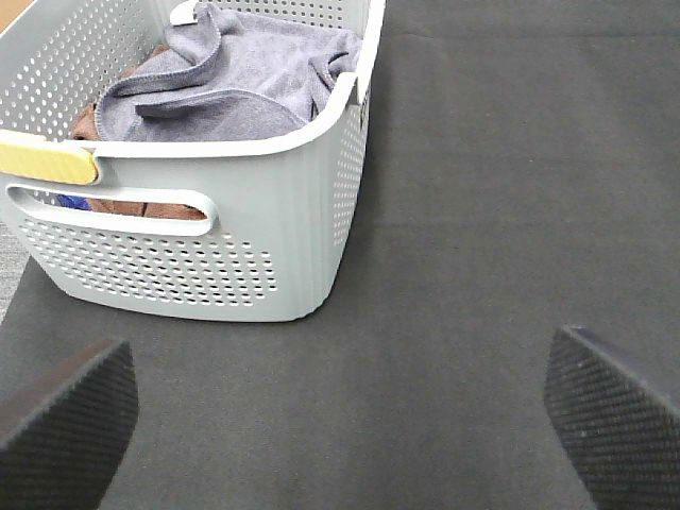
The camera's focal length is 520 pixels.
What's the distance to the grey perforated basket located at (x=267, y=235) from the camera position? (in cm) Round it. Estimated at 32 cm.
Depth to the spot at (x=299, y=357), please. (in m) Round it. About 0.40 m from the camera.
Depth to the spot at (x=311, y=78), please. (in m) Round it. 0.48 m.
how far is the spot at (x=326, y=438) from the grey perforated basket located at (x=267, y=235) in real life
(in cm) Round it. They're about 15 cm apart.
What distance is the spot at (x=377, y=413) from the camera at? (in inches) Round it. I'd estimate 14 in.
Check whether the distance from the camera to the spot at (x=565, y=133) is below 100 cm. yes
